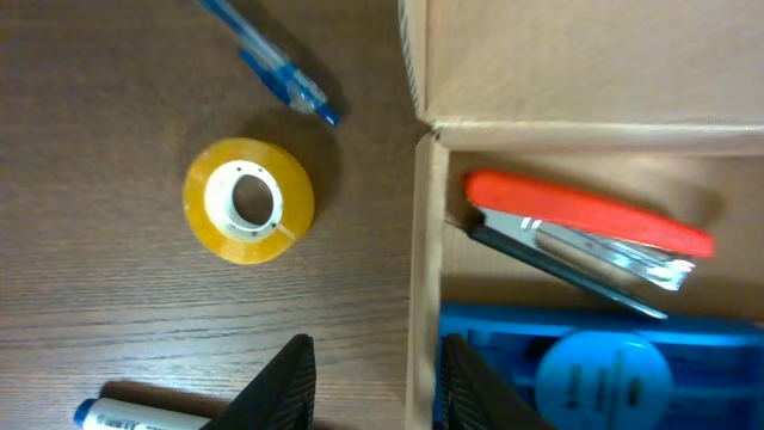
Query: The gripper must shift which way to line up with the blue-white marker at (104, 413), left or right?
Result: left
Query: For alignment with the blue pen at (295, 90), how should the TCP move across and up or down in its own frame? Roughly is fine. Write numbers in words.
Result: four centimetres to the left; five centimetres up
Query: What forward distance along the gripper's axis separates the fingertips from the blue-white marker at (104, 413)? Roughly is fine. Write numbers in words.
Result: six centimetres
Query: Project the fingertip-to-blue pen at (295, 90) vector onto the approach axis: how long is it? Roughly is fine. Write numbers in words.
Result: eleven centimetres
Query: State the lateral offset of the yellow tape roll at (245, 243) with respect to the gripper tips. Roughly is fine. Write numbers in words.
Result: six centimetres to the left
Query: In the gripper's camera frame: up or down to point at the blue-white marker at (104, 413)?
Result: down
